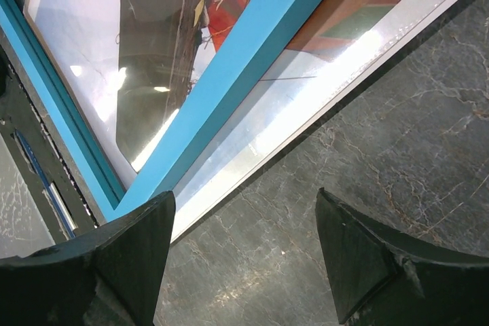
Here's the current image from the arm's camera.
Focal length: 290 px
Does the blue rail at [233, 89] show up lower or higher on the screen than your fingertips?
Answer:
higher
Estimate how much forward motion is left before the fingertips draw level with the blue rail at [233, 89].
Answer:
53 millimeters
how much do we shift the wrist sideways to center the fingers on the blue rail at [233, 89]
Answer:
6 millimeters left
